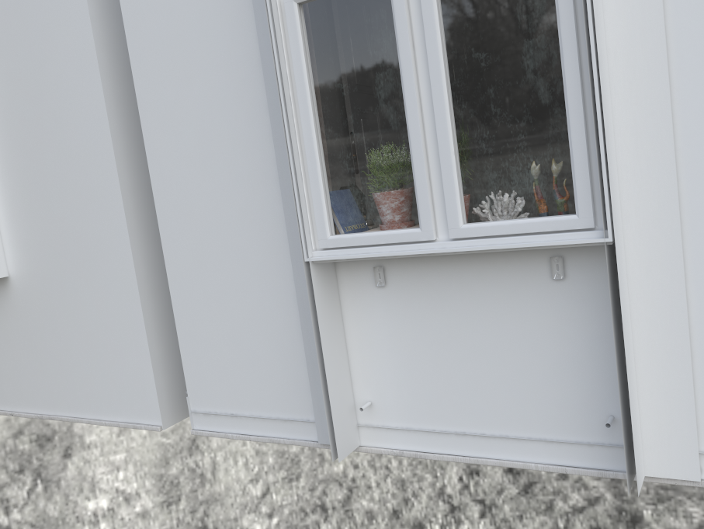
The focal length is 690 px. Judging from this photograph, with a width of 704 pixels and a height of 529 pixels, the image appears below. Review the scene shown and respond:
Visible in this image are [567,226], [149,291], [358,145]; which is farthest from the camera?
[149,291]

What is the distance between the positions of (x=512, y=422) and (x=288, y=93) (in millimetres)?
1426

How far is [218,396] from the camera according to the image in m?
3.15

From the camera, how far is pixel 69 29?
3.20m

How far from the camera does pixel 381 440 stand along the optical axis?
2748 mm

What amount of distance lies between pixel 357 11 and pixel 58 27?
5.53 feet

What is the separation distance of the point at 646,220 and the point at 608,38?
0.55 meters

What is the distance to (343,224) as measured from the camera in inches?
99.2

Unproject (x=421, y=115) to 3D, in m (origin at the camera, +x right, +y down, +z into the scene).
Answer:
(0.23, -0.50, 2.29)

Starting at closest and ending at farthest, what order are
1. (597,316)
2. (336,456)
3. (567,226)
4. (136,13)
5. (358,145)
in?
(567,226) → (597,316) → (358,145) → (336,456) → (136,13)

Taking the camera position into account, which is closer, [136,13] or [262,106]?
[262,106]

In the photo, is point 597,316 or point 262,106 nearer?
point 597,316

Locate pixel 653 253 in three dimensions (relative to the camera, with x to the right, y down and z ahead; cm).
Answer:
(91, -3, 210)

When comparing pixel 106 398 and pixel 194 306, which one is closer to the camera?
pixel 194 306

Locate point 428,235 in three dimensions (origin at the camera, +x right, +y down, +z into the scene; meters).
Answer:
(0.26, -0.10, 2.33)

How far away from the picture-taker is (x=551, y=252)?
2275mm

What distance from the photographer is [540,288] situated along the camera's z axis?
232cm

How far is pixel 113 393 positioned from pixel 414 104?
2235mm

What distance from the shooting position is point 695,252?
6.77ft

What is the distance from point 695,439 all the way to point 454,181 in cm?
109

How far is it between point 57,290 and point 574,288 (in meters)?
2.63

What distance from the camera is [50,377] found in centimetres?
375

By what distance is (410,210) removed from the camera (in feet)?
7.79
